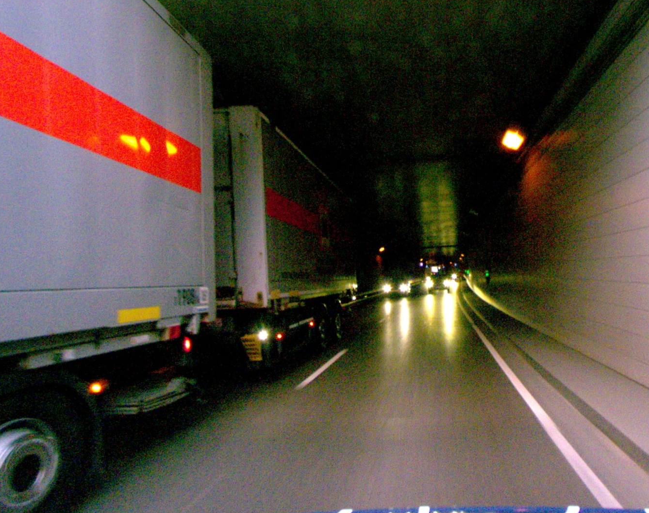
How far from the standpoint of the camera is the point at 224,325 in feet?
23.3

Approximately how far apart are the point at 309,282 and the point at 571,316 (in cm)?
480

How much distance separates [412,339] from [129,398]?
798 centimetres

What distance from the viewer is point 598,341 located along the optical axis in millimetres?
5609

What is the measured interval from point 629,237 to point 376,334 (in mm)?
8926

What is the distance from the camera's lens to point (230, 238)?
21.2 feet

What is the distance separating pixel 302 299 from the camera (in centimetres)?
803

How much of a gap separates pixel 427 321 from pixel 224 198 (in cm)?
1085

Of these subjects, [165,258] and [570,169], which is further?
[570,169]

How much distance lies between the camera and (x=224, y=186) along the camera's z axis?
6.57 metres

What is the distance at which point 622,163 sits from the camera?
4610 mm

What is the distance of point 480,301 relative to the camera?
1993cm

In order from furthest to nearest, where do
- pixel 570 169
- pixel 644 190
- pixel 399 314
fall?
pixel 399 314 → pixel 570 169 → pixel 644 190

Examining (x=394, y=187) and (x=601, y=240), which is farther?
(x=394, y=187)

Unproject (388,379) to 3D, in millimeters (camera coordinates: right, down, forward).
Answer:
(1066, 2015, 7060)

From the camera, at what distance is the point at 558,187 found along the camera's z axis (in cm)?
708

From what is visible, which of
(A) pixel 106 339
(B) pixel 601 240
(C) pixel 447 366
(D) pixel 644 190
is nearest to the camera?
(A) pixel 106 339

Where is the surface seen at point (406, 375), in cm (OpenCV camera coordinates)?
(142, 202, 726)

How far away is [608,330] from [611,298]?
0.47 metres

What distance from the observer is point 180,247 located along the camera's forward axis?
440 cm

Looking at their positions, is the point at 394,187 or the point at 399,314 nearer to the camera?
the point at 394,187

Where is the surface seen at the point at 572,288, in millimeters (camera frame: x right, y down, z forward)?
(4150, 511, 6673)

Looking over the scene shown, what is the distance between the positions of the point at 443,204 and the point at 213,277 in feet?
48.7
